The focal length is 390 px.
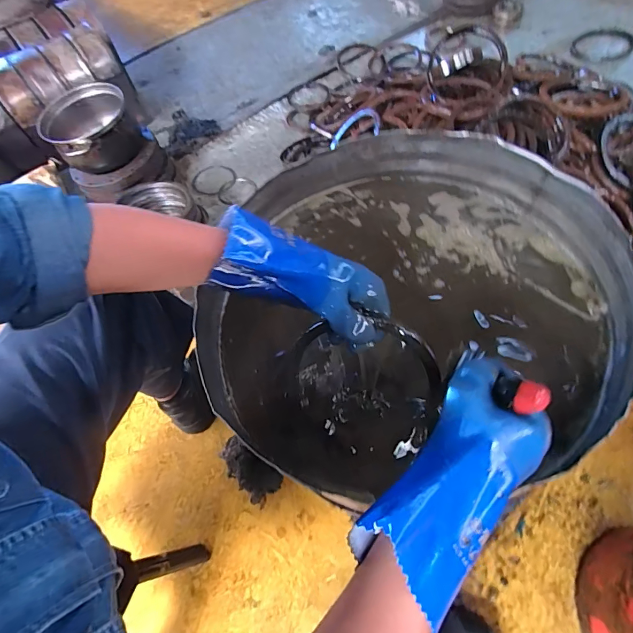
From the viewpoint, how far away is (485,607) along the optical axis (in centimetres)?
62.2

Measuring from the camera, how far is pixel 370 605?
0.244m

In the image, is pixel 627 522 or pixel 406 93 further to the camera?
pixel 406 93

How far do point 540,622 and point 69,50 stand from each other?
1.875 metres

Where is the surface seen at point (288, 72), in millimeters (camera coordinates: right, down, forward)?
(-116, -1009, 1601)

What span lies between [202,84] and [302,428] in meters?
1.553

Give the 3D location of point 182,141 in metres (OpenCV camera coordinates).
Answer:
(-0.434, -0.568, 1.263)

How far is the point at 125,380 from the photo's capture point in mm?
502

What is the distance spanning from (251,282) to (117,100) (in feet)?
3.140

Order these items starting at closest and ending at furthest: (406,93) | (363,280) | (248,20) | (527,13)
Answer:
(363,280)
(406,93)
(527,13)
(248,20)

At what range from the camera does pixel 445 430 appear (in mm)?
293

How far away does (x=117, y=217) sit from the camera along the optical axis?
0.339m

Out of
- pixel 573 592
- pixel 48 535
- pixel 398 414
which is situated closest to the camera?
pixel 48 535

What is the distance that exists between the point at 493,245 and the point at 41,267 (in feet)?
1.954

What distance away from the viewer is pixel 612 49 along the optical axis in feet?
4.424

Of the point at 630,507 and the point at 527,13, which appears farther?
the point at 527,13

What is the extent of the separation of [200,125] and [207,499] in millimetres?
1172

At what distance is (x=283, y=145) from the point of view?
122.1 centimetres

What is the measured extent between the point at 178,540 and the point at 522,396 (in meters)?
0.715

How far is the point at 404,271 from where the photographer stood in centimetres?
60.4

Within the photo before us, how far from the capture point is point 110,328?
1.526ft

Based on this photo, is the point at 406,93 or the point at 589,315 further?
the point at 406,93

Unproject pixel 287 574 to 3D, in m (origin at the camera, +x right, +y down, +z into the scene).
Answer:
(-0.051, 0.451, 0.688)
